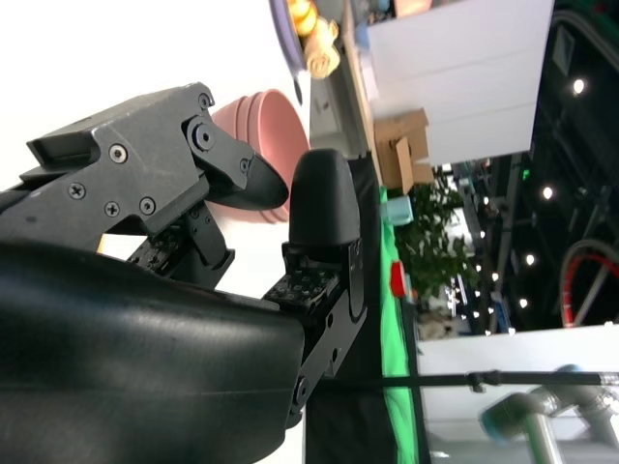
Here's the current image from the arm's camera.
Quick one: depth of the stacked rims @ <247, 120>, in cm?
Approx. 31.3 centimetres
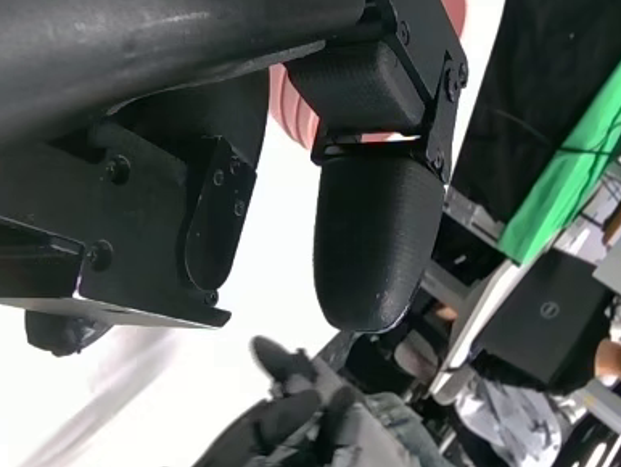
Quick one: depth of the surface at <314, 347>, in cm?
Approx. 83.1 centimetres
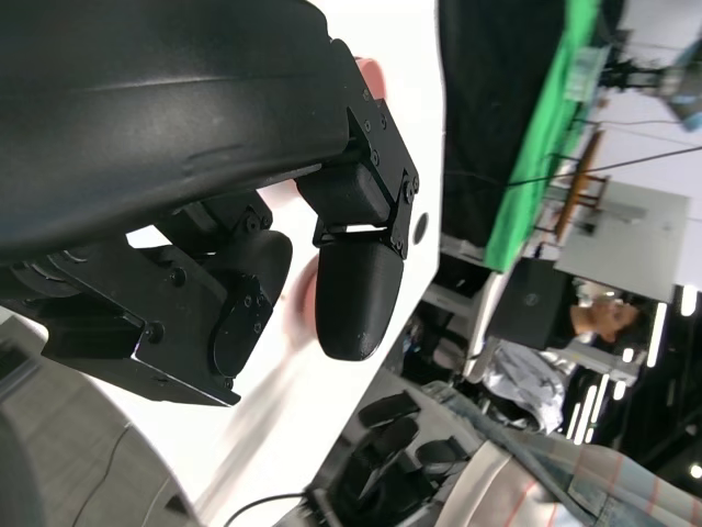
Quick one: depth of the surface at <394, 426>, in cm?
Approx. 39.4 centimetres
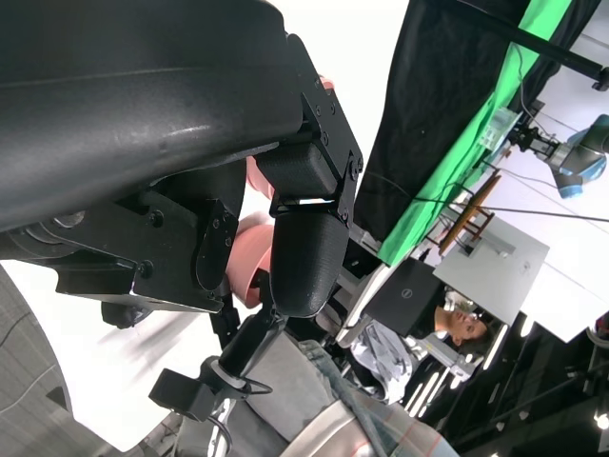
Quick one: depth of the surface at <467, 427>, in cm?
Approx. 382.0 centimetres
